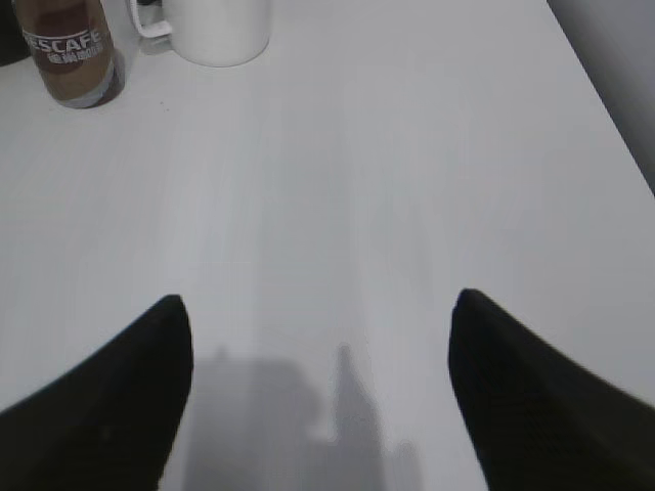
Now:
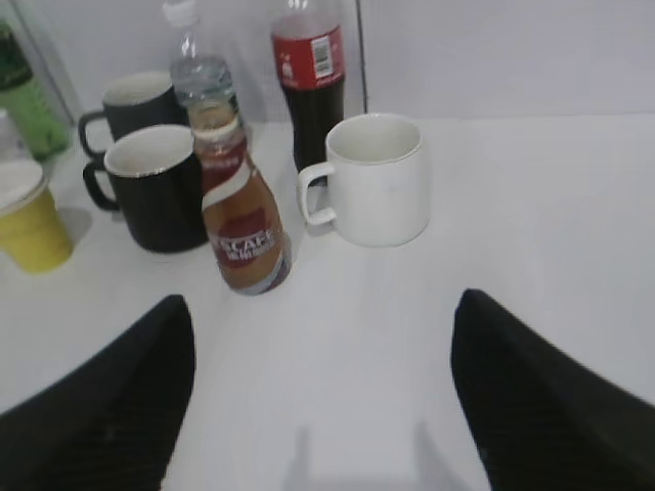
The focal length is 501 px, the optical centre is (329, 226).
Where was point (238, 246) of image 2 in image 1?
[60, 46]
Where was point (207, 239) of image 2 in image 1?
[25, 53]
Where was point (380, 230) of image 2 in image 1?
[218, 46]
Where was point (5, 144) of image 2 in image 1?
out of view
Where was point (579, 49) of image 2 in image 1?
out of view
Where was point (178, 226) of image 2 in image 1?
out of view
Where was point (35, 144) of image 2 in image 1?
out of view
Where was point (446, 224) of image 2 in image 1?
[286, 47]
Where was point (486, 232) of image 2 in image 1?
[322, 55]
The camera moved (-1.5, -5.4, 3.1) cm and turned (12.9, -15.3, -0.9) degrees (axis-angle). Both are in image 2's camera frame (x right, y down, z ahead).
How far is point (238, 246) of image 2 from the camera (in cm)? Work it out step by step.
Same point in image 1: (60, 46)
Lens distortion: small
Without the rotation = (60, 46) rotated by (-12.9, 15.3, 0.9) degrees = (225, 174)
Shift in y = 174 - 246 = -72 px
Pixels from centre = 174 - 226 = -52 px
Depth = (focal length × move down - pixels from centre × move ahead) / shift = (501 × (-5.4) - (-52) × 3.1) / (-72) = (-2705.4 - (-161.2)) / (-72) = -2544.2 / (-72) = 35.3 cm
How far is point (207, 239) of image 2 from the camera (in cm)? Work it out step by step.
Same point in image 1: (25, 53)
Lens distortion: small
Without the rotation = (25, 53) rotated by (-12.9, 15.3, 0.9) degrees = (197, 181)
Shift in y = 181 - 239 = -58 px
Pixels from centre = 181 - 226 = -45 px
Depth = (focal length × move down - pixels from centre × move ahead) / shift = (501 × (-5.4) - (-45) × 3.1) / (-58) = (-2705.4 - (-139.5)) / (-58) = -2565.9 / (-58) = 44.2 cm
